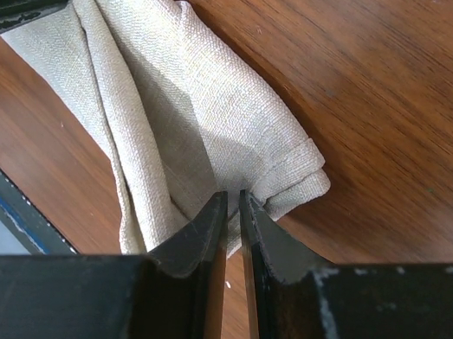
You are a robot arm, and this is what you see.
> Is the cloth at pixel <189, 125> right of the gripper or left of it?
left
> Depth reading at the cloth at pixel <189, 125> (mm)?
147
